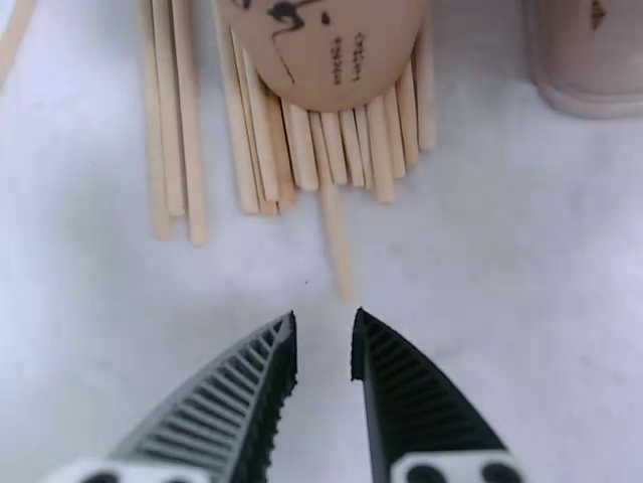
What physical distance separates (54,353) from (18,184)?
0.077 m

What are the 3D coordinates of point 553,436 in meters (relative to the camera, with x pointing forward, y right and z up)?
(0.179, 0.094, -0.077)

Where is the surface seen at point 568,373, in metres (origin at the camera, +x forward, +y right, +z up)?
(0.179, 0.100, -0.053)

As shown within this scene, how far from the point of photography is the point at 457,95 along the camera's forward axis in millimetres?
184

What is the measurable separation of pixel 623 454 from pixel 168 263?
0.199 m

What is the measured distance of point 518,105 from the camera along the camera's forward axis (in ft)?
0.599

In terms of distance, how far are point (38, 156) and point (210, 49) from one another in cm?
9.1

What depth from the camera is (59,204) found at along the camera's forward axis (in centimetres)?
20.2

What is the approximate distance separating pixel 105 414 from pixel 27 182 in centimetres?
10.8

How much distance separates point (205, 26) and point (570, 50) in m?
0.144

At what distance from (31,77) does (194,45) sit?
0.077 metres

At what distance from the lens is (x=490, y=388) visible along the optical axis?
0.597 feet

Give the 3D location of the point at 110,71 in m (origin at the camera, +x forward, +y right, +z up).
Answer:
(0.199, -0.088, 0.072)

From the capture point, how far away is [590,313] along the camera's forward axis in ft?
0.585

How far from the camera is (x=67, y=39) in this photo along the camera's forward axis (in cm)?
20.0

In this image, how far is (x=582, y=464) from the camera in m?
0.177

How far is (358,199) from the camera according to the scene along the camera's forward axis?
0.620 ft

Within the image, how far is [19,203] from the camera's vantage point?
0.676 feet
